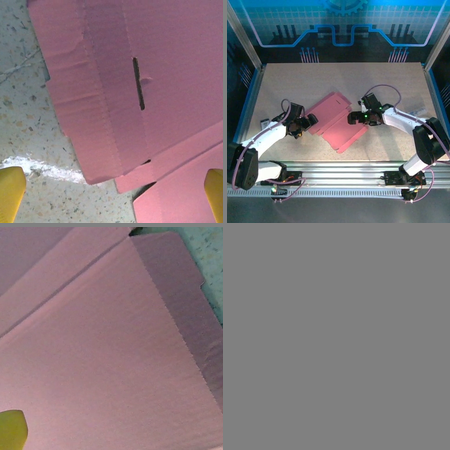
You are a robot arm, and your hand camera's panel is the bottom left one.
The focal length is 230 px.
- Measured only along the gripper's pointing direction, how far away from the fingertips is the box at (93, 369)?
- 7 centimeters
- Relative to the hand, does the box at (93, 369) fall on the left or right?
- left
